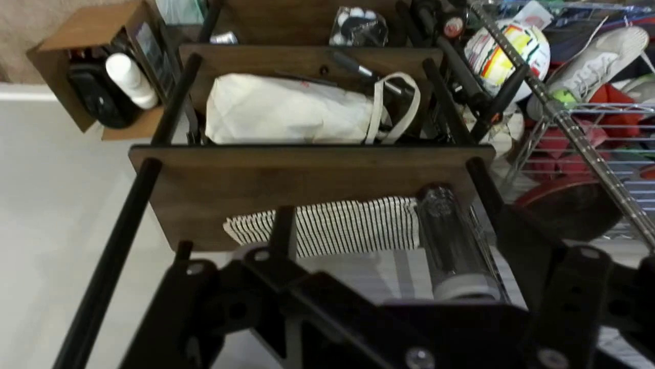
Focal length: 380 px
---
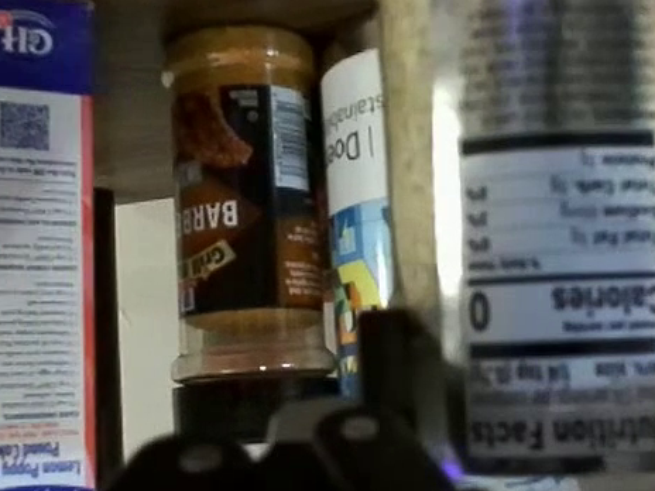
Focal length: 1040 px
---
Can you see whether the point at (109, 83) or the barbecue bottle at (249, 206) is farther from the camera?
point at (109, 83)
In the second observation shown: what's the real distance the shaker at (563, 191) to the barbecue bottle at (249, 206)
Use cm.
20.4
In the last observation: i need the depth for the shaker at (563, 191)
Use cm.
14.3
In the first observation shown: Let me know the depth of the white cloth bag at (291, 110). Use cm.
48.2
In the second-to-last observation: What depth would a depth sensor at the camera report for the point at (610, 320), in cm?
11.3
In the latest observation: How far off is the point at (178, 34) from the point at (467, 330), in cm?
23.5
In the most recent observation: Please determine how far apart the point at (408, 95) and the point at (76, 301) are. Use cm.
17.2
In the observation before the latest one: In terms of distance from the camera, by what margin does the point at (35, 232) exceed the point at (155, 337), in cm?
67.7
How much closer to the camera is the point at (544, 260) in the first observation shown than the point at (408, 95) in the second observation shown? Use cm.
3.1
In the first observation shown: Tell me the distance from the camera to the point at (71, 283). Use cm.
72.1
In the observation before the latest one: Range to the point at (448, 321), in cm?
9.1
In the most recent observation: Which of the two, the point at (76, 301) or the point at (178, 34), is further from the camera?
point at (178, 34)
